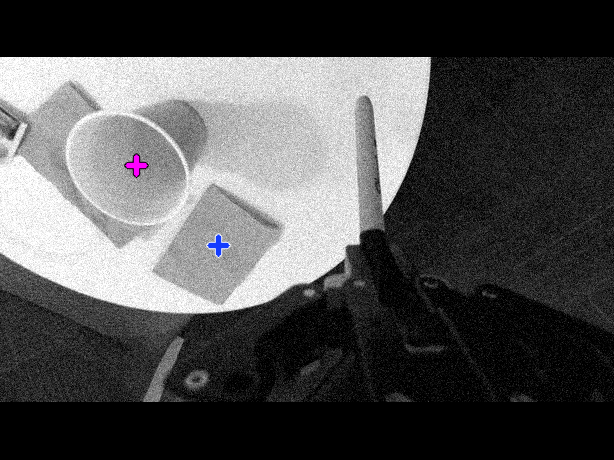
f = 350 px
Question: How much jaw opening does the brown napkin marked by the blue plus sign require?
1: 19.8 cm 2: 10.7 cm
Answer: 2: 10.7 cm

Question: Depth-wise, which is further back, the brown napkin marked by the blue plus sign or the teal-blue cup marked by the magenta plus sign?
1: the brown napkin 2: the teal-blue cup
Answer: 1: the brown napkin

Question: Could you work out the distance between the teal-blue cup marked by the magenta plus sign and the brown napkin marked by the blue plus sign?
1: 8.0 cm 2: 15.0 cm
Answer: 2: 15.0 cm

